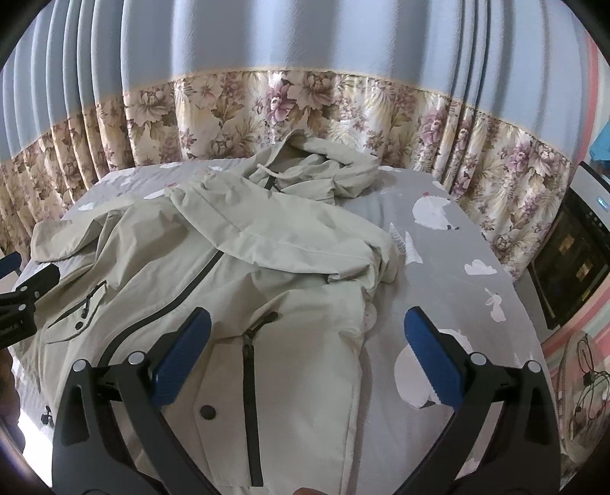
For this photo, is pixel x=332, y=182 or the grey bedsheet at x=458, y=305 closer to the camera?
the grey bedsheet at x=458, y=305
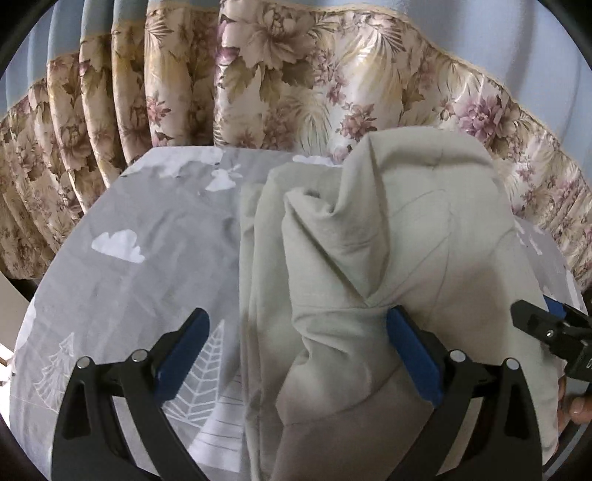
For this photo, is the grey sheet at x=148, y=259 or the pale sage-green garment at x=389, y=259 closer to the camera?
the pale sage-green garment
